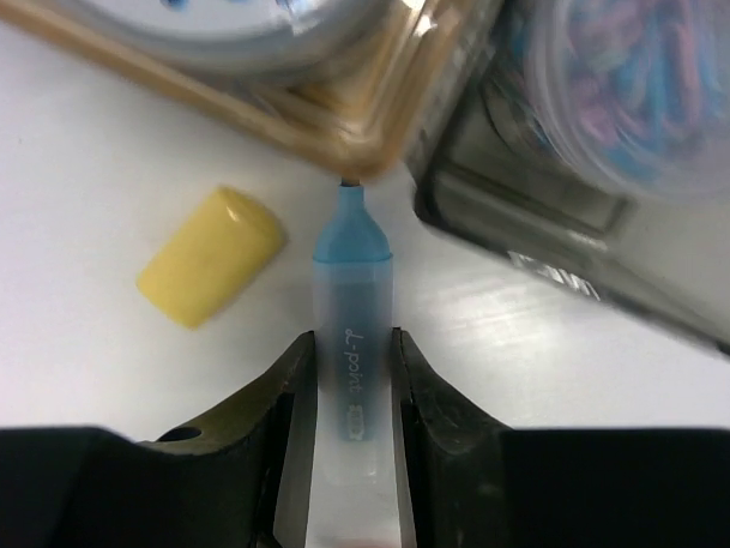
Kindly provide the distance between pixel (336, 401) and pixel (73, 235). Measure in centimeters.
9.6 cm
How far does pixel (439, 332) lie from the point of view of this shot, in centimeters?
15.8 cm
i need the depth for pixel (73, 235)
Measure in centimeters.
14.7 cm
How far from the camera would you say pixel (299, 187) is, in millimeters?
143 mm
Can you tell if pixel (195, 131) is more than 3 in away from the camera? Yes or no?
yes
